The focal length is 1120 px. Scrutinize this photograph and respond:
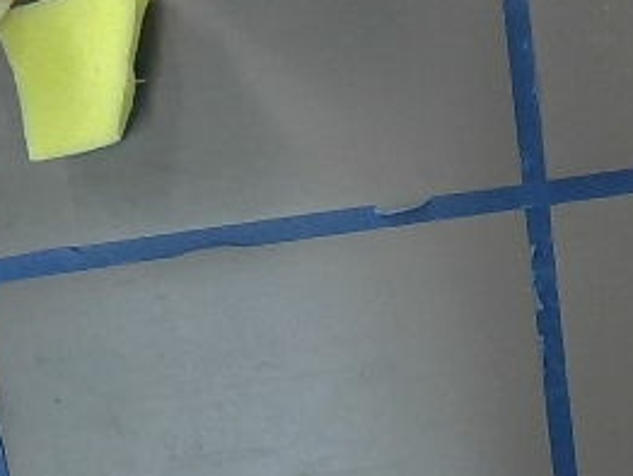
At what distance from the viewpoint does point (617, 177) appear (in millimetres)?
440

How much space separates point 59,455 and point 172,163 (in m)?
0.133

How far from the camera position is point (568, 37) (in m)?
0.435

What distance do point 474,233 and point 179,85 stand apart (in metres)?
0.130

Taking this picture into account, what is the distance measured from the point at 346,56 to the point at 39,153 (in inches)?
4.83

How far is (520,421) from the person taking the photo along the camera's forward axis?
1.474 feet

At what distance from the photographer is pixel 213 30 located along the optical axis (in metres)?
0.445

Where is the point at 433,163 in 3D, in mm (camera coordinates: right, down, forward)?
(46, -29, 442)

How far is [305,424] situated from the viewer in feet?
1.492

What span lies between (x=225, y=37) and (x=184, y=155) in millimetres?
48

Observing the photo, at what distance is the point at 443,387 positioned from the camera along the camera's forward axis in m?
0.451

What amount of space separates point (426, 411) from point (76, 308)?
150mm

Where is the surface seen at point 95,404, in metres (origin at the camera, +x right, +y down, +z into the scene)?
(-0.092, 0.070, 0.464)

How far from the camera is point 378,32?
1.444 feet

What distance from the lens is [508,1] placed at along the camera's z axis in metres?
0.436

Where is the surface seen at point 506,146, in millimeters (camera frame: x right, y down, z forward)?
(74, -35, 440)

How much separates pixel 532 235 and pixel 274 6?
13.5 centimetres

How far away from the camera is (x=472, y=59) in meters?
0.438
